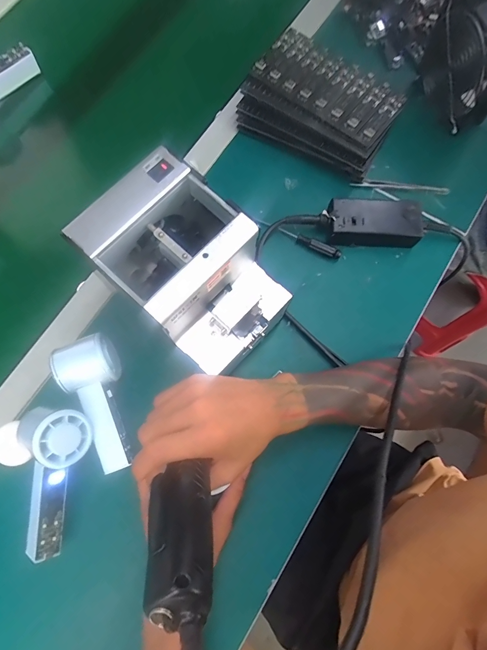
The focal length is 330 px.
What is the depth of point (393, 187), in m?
0.454
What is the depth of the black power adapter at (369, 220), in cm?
43.5
